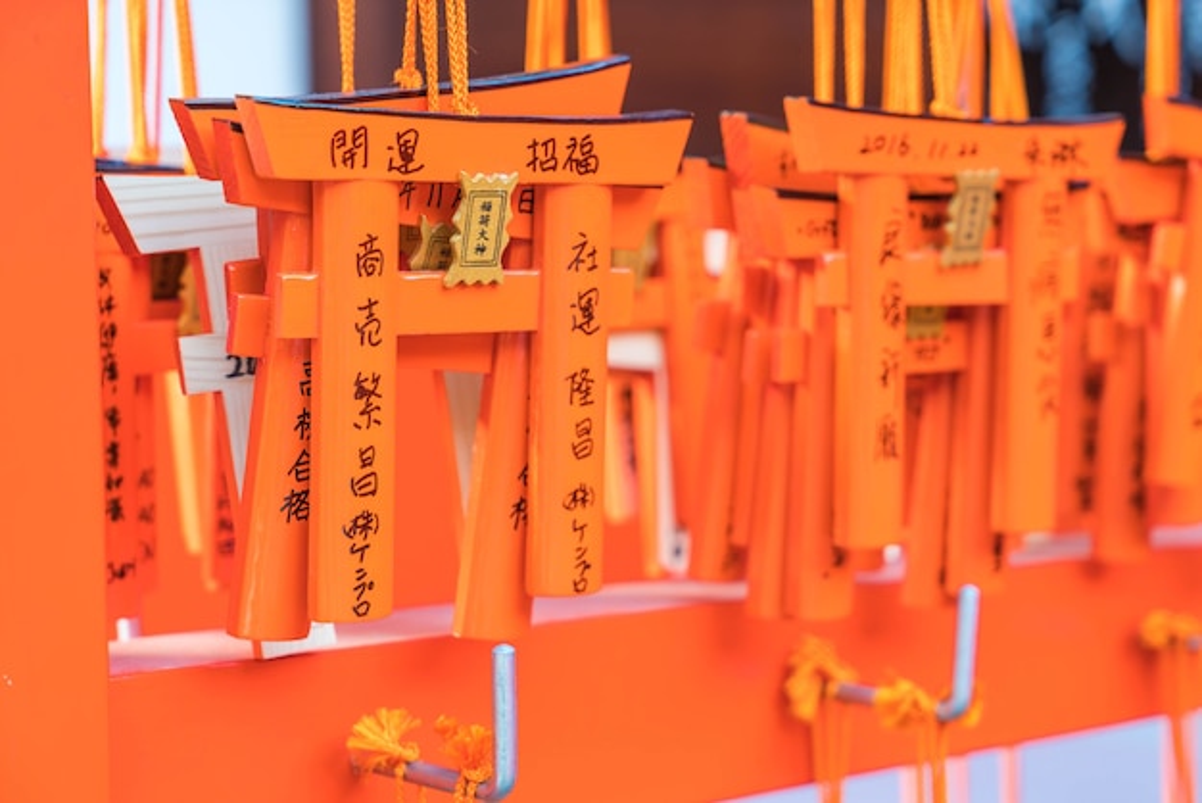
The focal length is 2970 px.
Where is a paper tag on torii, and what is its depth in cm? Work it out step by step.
Position in the image: (480, 229)
Opposite edges: (469, 283), (494, 173)
Size in pixels = √((494 − 469)² + (283 − 173)²) = 113 px
True size ≈ 4.0 cm
Distance from the camera = focal length × true size ÷ size in pixels = 2970 × 4.0 ÷ 113 = 105.1 cm
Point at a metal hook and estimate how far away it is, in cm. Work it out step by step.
Position in the image: (959, 663)
Opposite edges: (859, 704), (980, 613)
Size in pixels = √((980 − 859)² + (704 − 613)²) = 151 px
True size ≈ 6.2 cm
Distance from the camera = focal length × true size ÷ size in pixels = 2970 × 6.2 ÷ 151 = 121.9 cm
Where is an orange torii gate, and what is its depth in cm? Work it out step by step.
Position in the image: (288, 246)
Opposite edges: (231, 627), (444, 91)
Size in pixels = √((444 − 231)² + (627 − 91)²) = 577 px
True size ≈ 20.5 cm
Distance from the camera = focal length × true size ÷ size in pixels = 2970 × 20.5 ÷ 577 = 105.5 cm
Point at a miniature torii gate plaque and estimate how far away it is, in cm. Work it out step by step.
Position in the image: (373, 317)
Opposite edges: (381, 613), (469, 121)
Size in pixels = √((469 − 381)² + (613 − 121)²) = 500 px
True size ≈ 17.7 cm
Distance from the camera = focal length × true size ÷ size in pixels = 2970 × 17.7 ÷ 500 = 105.1 cm
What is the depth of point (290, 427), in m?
1.046
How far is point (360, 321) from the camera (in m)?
1.034
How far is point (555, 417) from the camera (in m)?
1.086
